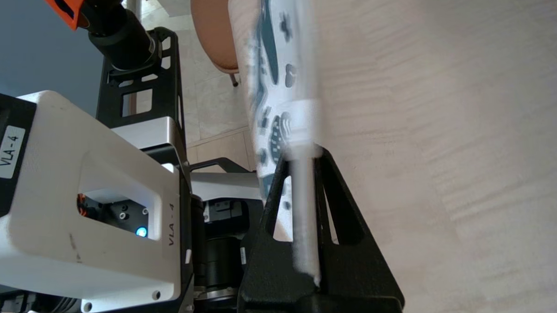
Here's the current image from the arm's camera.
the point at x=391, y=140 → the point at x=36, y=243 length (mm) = 273
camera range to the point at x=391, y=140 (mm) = 232
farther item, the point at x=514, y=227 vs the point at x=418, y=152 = point at x=418, y=152
